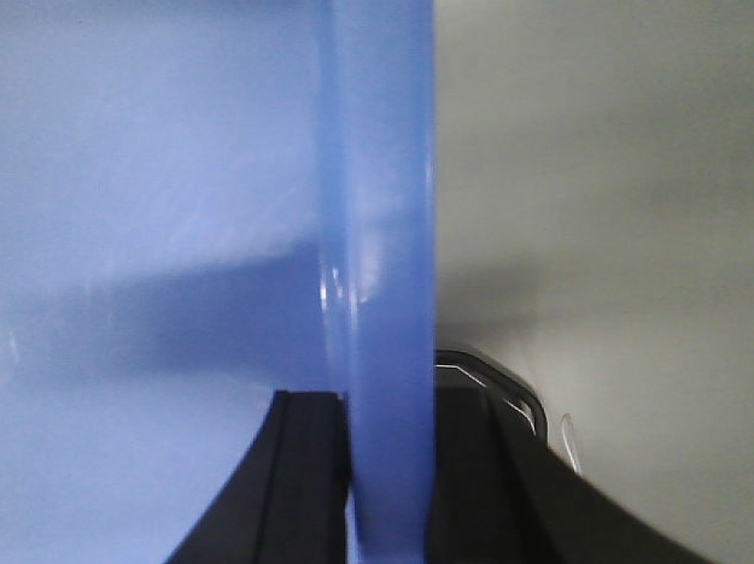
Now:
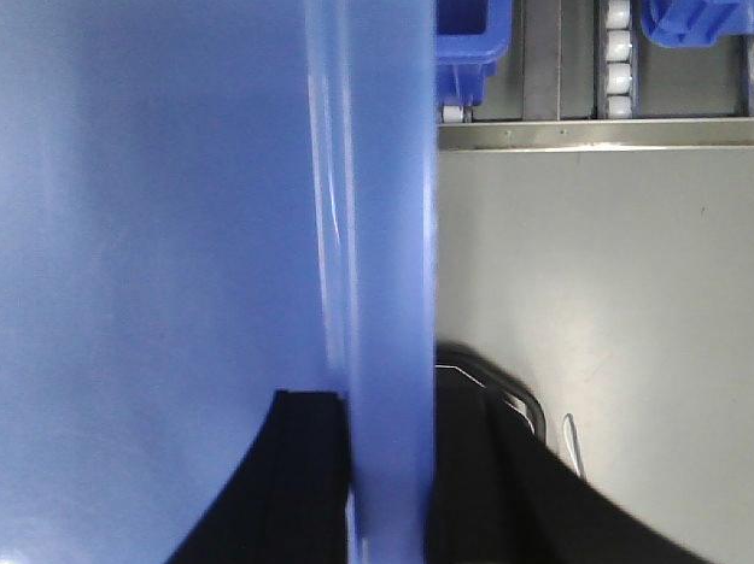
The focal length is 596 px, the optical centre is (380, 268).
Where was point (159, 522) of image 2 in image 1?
[157, 529]
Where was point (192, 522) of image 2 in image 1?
[189, 529]
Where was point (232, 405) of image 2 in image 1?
[230, 410]
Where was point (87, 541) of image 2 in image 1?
[84, 548]
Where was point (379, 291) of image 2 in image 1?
[378, 298]
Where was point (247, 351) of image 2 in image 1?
[246, 356]
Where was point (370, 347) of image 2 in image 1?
[369, 356]
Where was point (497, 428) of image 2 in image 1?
on the gripper
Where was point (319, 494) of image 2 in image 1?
on the gripper
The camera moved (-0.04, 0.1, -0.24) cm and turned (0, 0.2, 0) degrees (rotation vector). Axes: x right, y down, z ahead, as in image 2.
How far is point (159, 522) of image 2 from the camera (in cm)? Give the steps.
Match in image 1: (157, 529)
Lens distortion: small
With the camera's turn undone = (157, 529) rotated by (0, -0.2, 0) degrees = (155, 529)
Parallax in y = 529 - 522 = 7 px, too small to triangulate
Estimated depth: about 17.8 cm
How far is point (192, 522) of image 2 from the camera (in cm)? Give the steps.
Match in image 1: (189, 529)
Lens distortion: small
With the camera's turn undone = (189, 529) rotated by (0, -0.2, 0) degrees = (187, 529)
Parallax in y = 529 - 522 = 7 px, too small to triangulate
Estimated depth: about 17.5 cm
